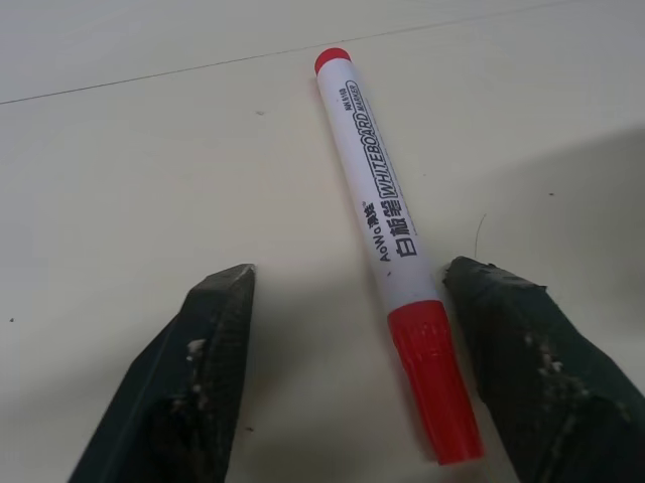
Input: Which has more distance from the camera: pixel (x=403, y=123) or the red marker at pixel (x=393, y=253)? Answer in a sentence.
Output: Depth comparison of the red marker at pixel (x=393, y=253) and pixel (x=403, y=123): the farther is pixel (x=403, y=123).
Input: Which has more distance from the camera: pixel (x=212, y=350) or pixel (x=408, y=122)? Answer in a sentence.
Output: Depth comparison of pixel (x=408, y=122) and pixel (x=212, y=350): the farther is pixel (x=408, y=122).
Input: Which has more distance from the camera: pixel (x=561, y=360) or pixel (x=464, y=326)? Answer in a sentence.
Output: Depth comparison of pixel (x=464, y=326) and pixel (x=561, y=360): the farther is pixel (x=464, y=326).
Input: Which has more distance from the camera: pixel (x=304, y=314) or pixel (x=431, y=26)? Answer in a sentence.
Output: Depth comparison of pixel (x=431, y=26) and pixel (x=304, y=314): the farther is pixel (x=431, y=26).
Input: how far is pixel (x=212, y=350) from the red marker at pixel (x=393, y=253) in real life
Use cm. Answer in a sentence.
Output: The red marker at pixel (x=393, y=253) and pixel (x=212, y=350) sit about 4.9 cm from each other.
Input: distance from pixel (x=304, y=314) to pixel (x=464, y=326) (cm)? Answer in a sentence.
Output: Taking depth into account, pixel (x=304, y=314) and pixel (x=464, y=326) are 3.8 cm apart.
